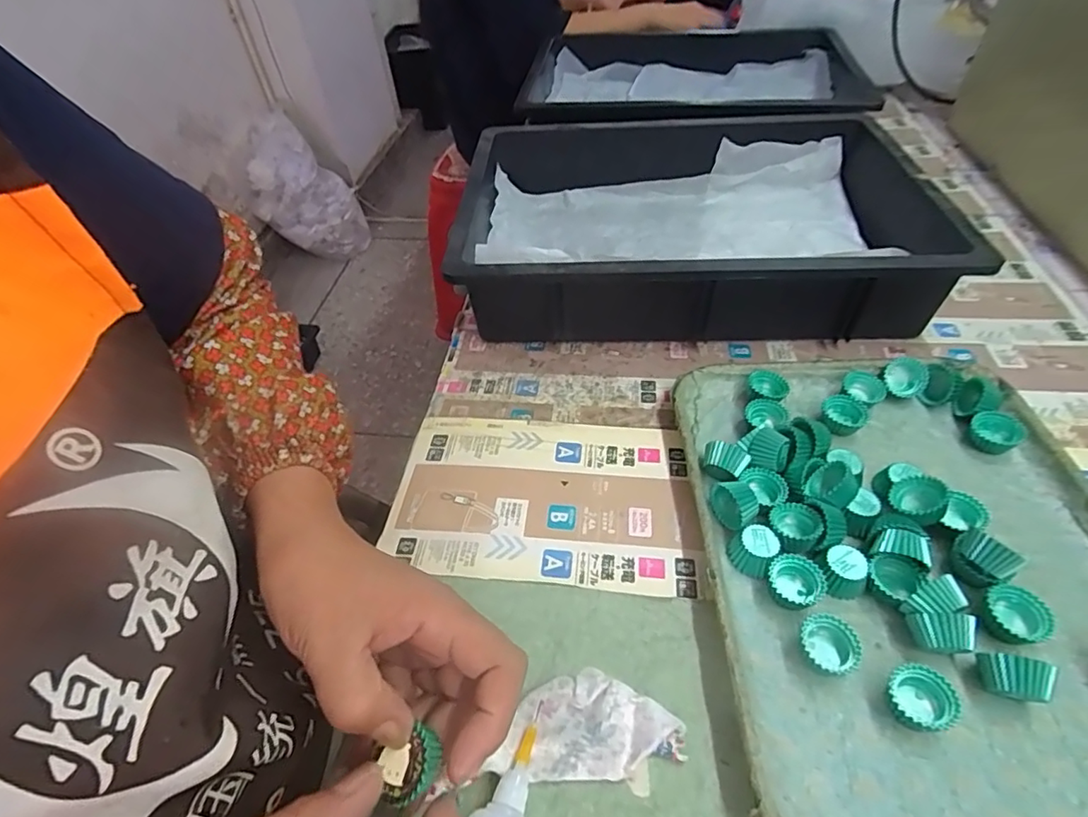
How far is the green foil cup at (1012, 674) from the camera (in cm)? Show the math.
Edges: (976, 667), (1056, 682)
Real span ≈ 4.2 cm
Apparent span = √((1056 - 976)² + (682 - 667)²) = 81 px
Focal length ≈ 550 px
Depth = focal length · real span / apparent span = 550 · 4.2 / 81 = 28.5 cm
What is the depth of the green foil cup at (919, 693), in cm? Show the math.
Edges: (887, 698), (959, 698)
Real span ≈ 3.8 cm
Apparent span = 959 - 887 = 72 px
Depth = focal length · real span / apparent span = 550 · 3.8 / 72 = 29.0 cm
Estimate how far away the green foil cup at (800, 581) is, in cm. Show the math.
Edges: (766, 582), (826, 582)
Real span ≈ 3.6 cm
Apparent span = 826 - 766 = 60 px
Depth = focal length · real span / apparent span = 550 · 3.6 / 60 = 33.0 cm
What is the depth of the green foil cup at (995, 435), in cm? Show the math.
Edges: (965, 432), (1026, 432)
Real span ≈ 4.5 cm
Apparent span = 1026 - 965 = 61 px
Depth = focal length · real span / apparent span = 550 · 4.5 / 61 = 40.6 cm
